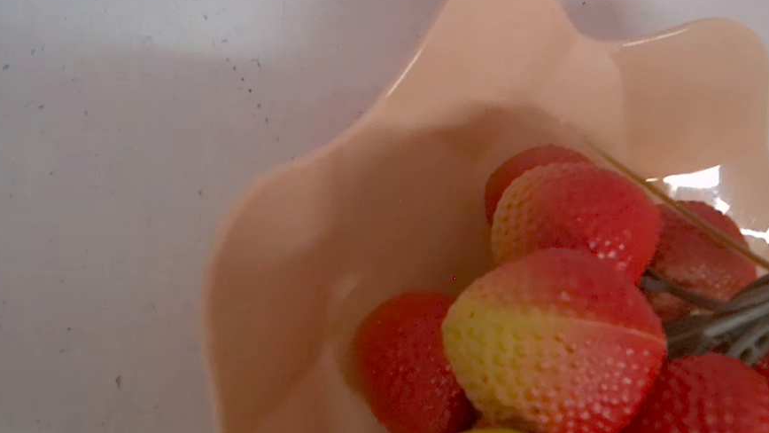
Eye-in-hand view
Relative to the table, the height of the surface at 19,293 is 0.0 inches.
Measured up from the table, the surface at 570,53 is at 2.0 inches.
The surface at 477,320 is 3.4 inches above the table.
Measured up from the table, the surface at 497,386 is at 3.5 inches.
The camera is 7.3 inches above the table.
